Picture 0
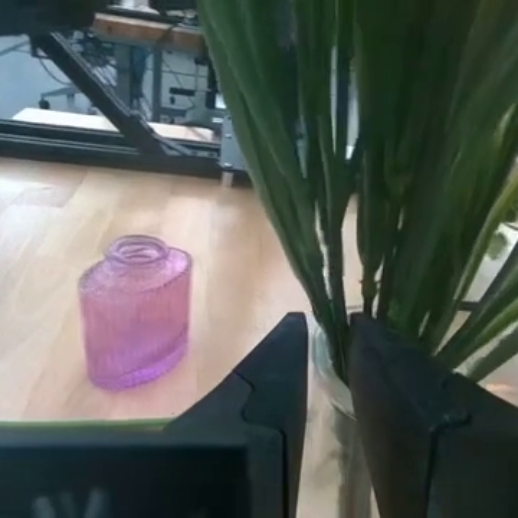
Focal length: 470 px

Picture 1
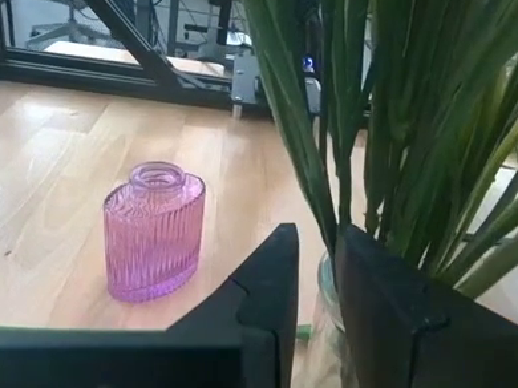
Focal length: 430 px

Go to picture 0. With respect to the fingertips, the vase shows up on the left side of the frame.
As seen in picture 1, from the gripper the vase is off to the left.
